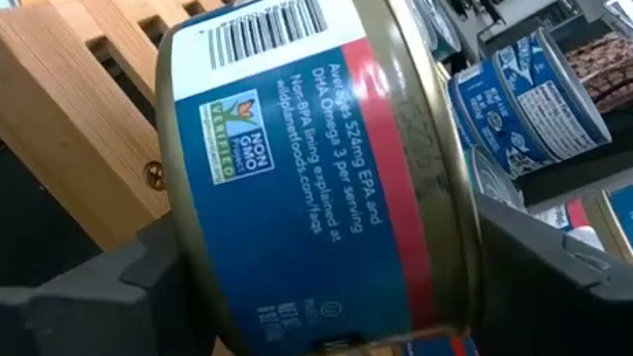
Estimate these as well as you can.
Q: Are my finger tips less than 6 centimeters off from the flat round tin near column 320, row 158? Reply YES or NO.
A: YES.
